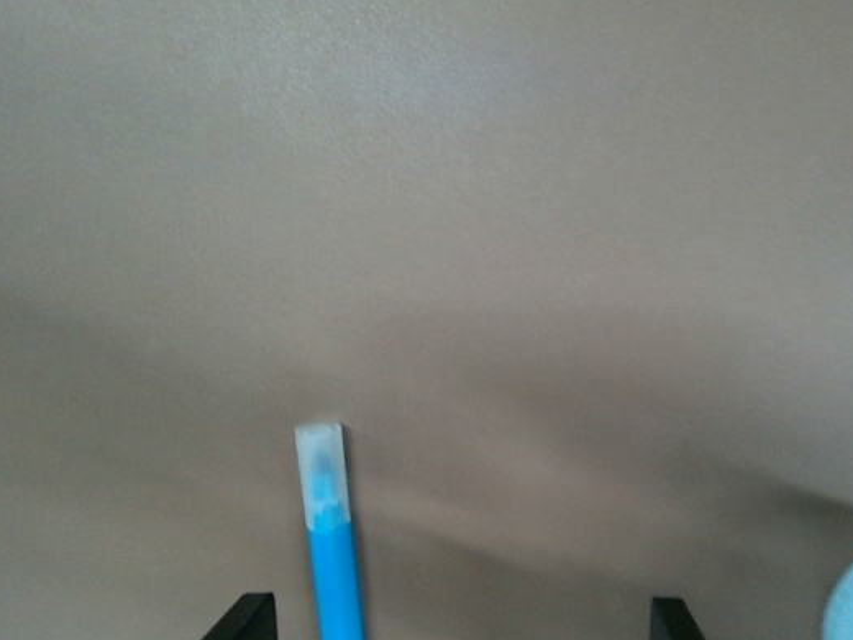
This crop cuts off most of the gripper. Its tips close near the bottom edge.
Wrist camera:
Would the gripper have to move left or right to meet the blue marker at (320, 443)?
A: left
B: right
A
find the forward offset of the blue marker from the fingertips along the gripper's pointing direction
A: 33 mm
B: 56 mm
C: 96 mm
B
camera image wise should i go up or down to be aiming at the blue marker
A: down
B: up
B
